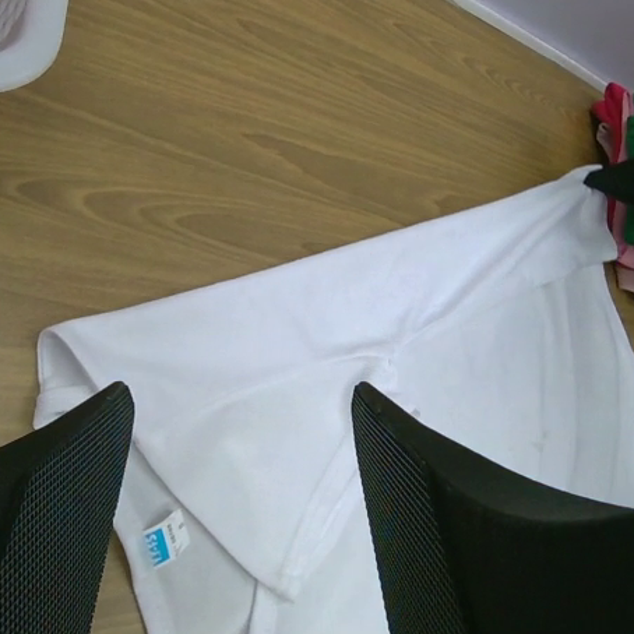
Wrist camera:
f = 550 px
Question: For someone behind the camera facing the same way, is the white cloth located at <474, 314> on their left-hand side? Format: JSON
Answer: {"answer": "no"}

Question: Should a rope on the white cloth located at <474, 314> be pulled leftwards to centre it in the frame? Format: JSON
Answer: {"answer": "yes"}

